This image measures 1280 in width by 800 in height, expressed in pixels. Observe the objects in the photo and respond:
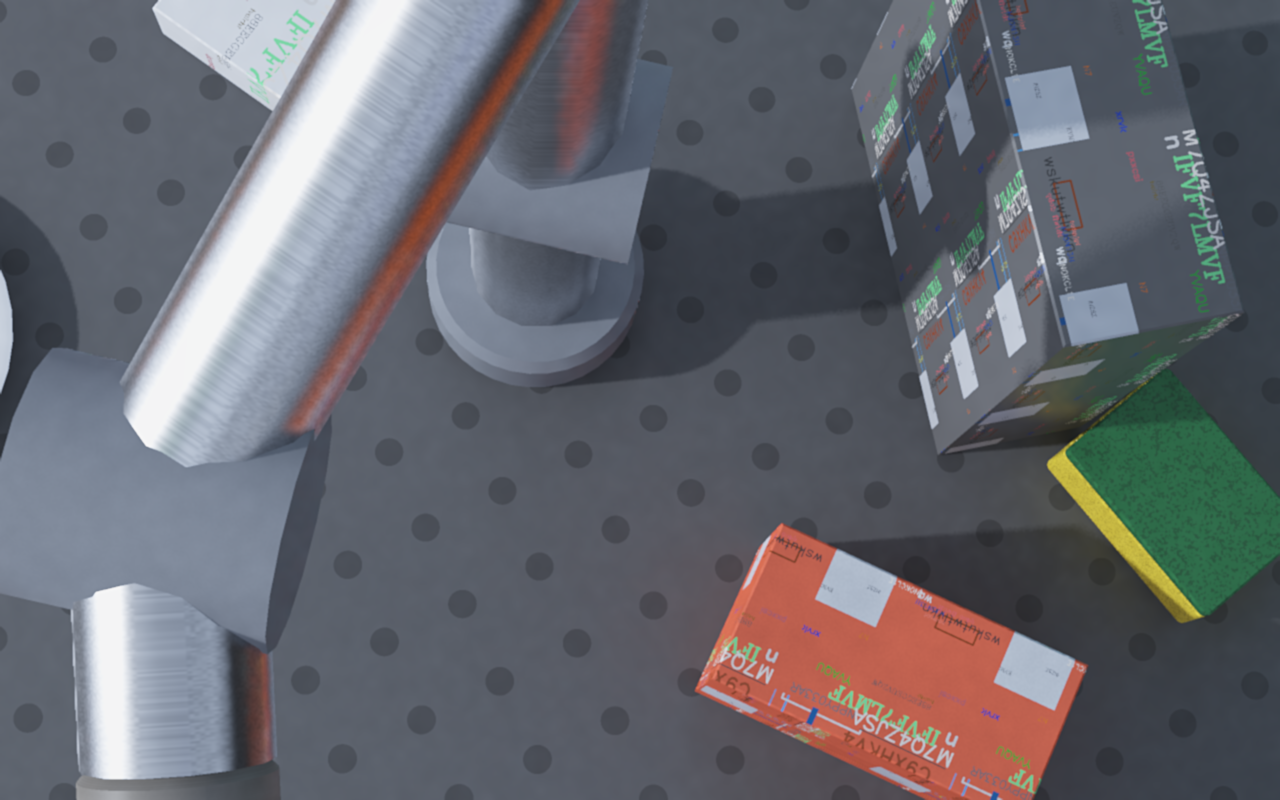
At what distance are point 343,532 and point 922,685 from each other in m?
0.24

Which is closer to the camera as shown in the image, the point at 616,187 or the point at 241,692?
the point at 241,692

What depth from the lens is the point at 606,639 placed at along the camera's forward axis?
88.3 cm

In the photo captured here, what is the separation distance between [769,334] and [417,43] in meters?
0.42

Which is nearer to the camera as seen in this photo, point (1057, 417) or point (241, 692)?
point (241, 692)

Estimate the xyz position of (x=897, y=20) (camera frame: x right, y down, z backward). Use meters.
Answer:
(0.099, -0.147, -0.836)

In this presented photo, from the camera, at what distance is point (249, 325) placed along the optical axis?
1.750 ft

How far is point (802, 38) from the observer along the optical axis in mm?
939

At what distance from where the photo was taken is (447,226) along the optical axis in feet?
2.88

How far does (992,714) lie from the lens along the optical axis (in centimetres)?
81.3

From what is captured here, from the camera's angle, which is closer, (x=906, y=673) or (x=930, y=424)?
(x=906, y=673)

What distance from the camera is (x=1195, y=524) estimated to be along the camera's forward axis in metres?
0.87

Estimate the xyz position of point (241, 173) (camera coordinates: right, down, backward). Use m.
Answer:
(-0.099, -0.056, -0.539)

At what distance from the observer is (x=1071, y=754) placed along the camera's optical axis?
2.907 feet

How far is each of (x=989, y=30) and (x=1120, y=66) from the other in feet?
0.15

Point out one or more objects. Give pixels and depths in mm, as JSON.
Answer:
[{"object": "sponge", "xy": [1173, 497], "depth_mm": 873}]

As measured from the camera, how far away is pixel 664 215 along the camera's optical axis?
92.0 cm

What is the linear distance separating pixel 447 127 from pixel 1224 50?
53.4 cm
